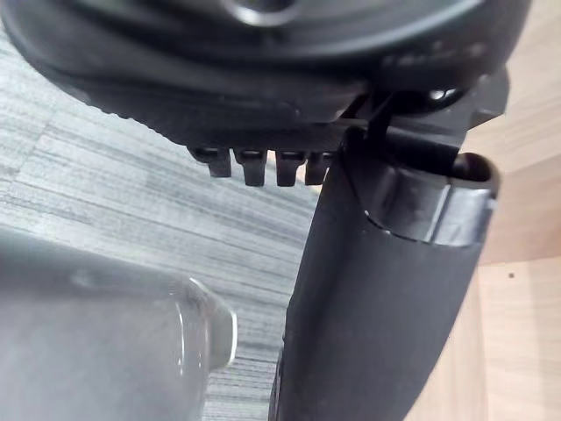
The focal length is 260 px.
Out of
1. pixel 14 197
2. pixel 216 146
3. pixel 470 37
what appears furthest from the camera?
pixel 14 197

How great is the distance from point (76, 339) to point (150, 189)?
374 millimetres

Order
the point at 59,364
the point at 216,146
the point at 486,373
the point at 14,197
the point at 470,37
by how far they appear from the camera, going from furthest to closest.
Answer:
the point at 486,373
the point at 14,197
the point at 59,364
the point at 216,146
the point at 470,37

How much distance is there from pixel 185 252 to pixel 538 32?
522 millimetres

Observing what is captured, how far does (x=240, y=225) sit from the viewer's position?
519 mm

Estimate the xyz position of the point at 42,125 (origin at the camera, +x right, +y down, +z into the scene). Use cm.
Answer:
(-39.7, -15.8, 41.6)

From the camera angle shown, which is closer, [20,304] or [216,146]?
[216,146]

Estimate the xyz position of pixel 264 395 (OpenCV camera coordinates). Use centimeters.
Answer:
(-4.7, 29.5, 45.8)

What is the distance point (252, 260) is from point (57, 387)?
1.300 feet

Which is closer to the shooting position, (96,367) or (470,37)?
(470,37)

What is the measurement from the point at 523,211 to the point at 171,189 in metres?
0.598

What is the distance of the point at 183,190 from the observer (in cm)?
48.7

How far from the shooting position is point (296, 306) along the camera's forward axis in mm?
62

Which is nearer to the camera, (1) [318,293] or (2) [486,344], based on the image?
(1) [318,293]

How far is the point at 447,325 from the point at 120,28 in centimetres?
7.0

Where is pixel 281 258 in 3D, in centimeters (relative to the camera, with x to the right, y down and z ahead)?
(-2.0, 6.9, 54.0)

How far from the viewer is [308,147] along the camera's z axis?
3.52 inches

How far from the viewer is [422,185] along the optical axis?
0.038 meters

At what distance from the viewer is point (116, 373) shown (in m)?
0.147

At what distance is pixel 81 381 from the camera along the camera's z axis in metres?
0.125

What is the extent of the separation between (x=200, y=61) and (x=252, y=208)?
1.657ft

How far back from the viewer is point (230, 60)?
3.9 cm

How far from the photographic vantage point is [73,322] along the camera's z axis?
14.3 centimetres
